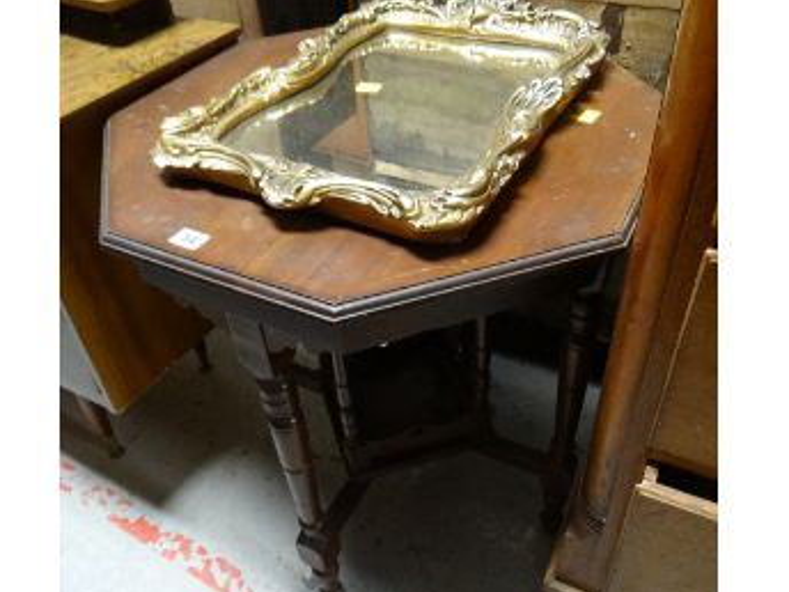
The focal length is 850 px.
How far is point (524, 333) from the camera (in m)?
1.716
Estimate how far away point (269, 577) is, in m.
1.378
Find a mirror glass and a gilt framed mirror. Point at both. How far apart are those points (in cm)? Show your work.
Mirror glass: pixel (397, 108), depth ≈ 106.3 cm
Gilt framed mirror: pixel (395, 113), depth ≈ 105.5 cm
Gap in the image plane ≈ 0.8 cm
Depth gap = 106.3 − 105.5 = 0.8 cm
Straight-line distance = √(gap in the image plane² + depth gap²) = √(0.8² + 0.8²) = 1.1 cm
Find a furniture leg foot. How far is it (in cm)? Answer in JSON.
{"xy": [322, 561], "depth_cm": 125.7}
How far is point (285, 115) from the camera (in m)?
1.062
